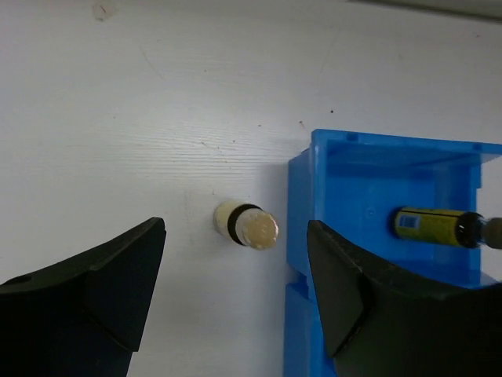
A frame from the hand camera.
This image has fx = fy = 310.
* **gap fingertips the blue bin near (353, 177) (cm):** 28.9
